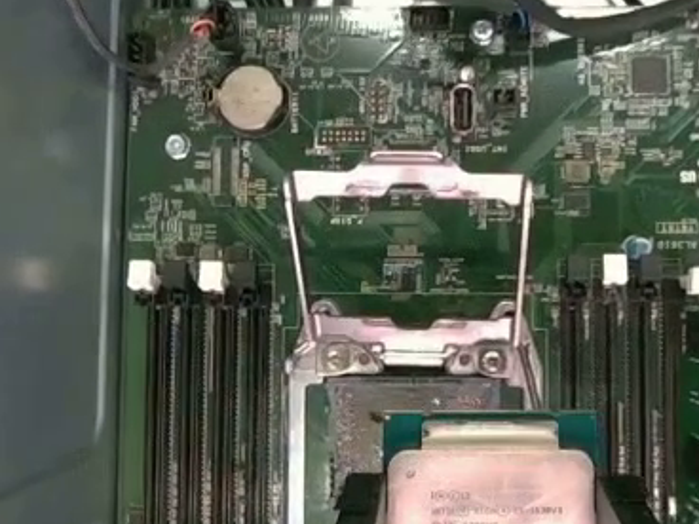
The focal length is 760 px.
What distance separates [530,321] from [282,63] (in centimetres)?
11.1

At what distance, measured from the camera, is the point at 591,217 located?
22.1 cm

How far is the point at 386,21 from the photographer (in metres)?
0.23

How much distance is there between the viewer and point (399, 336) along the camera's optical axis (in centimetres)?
22.0

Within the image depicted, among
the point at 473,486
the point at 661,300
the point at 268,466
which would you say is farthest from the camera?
the point at 268,466

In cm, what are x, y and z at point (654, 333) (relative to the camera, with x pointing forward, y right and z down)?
(21.4, 9.0, 2.1)

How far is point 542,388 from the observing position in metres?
0.22

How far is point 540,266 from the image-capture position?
0.22 meters

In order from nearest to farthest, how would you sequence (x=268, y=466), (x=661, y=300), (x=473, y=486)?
(x=473, y=486) → (x=661, y=300) → (x=268, y=466)

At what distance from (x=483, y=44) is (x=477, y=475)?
0.433 ft

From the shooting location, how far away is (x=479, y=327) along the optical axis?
21.7 centimetres

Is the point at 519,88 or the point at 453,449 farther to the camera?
the point at 519,88

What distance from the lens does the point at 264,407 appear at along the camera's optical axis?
233 mm

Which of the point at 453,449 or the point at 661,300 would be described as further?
the point at 661,300

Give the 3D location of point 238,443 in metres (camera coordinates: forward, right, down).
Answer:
(0.236, -0.032, 0.054)

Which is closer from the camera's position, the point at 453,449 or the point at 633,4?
the point at 453,449

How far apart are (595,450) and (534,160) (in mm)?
98

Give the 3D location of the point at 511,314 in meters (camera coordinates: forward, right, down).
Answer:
(0.223, 0.049, 0.016)

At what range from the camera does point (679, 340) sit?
21.0 cm

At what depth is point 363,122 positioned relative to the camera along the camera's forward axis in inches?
9.13

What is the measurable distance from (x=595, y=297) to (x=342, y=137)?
0.296 feet

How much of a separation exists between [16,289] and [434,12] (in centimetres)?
13.8

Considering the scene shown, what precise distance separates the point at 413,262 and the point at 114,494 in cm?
11.6
